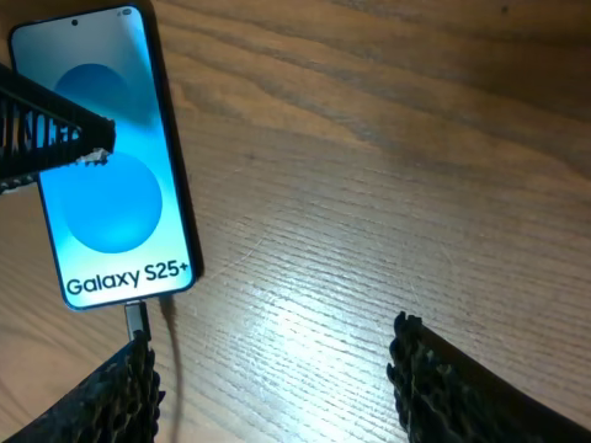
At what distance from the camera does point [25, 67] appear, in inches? Somewhere near 8.2 inches.
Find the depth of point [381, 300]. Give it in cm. Its depth is about 18.8 centimetres.
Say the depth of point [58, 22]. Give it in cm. Its depth is about 20.4 centimetres.
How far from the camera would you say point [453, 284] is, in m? Roughly 0.177 metres from the viewpoint.
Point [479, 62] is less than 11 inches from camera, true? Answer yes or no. Yes.
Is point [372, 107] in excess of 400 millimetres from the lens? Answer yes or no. No.
